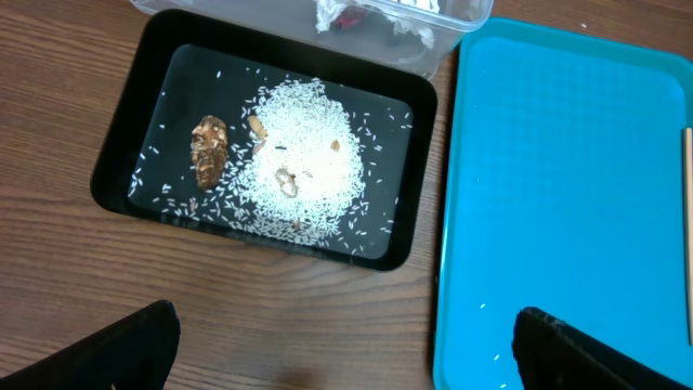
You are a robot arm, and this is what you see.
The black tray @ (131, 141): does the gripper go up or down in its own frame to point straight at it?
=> down
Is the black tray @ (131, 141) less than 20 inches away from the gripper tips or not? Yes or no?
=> yes
